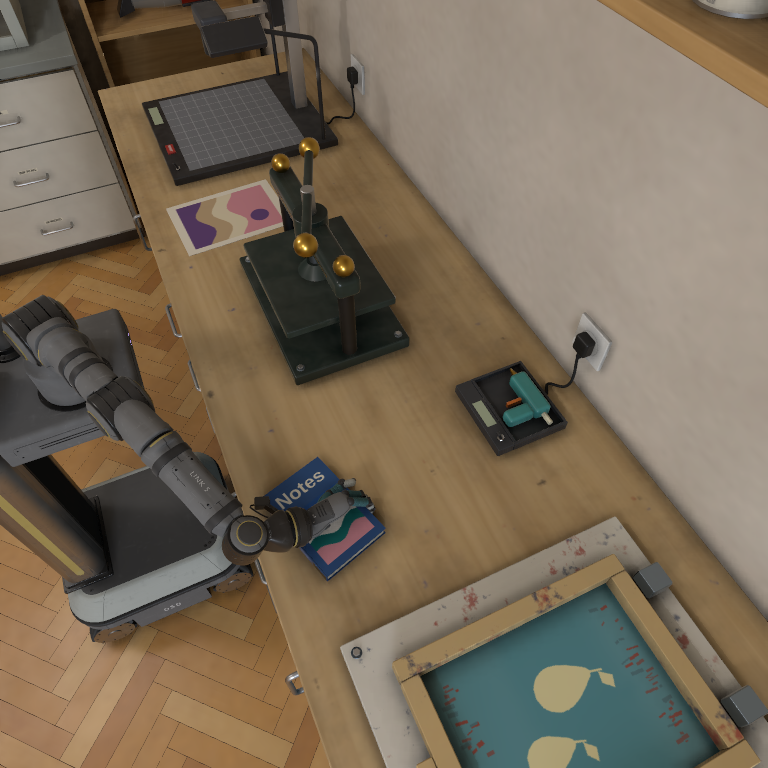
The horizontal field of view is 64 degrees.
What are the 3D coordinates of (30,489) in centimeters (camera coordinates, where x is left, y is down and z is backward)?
(75.2, 22.4, -130.6)

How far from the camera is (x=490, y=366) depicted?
1296 millimetres

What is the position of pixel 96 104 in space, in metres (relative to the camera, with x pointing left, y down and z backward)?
(1.304, -1.268, -2.787)

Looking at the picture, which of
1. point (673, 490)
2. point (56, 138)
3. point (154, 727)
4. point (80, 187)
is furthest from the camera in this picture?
point (80, 187)

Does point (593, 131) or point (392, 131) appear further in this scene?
point (392, 131)

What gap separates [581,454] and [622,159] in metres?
0.529

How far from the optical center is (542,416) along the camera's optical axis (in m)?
1.188

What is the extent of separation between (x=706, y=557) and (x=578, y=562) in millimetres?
226

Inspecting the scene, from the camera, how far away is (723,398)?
2.995ft

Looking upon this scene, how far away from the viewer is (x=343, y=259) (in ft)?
3.561

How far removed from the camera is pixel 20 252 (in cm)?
259.7

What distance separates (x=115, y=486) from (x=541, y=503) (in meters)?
1.290

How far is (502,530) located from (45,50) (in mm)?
2269

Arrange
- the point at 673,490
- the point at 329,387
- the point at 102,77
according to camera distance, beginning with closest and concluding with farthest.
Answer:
1. the point at 673,490
2. the point at 329,387
3. the point at 102,77

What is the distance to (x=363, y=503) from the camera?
1043 millimetres

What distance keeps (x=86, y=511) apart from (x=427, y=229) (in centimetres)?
117.4

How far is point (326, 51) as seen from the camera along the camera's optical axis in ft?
6.480

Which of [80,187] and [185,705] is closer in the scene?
[185,705]

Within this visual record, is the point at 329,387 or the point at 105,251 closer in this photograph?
the point at 329,387

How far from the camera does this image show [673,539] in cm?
106.4

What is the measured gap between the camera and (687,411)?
99.3 centimetres

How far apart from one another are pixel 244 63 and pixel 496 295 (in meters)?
1.336

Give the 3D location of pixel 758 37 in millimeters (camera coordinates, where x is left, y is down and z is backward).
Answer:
(-336, -311, -550)
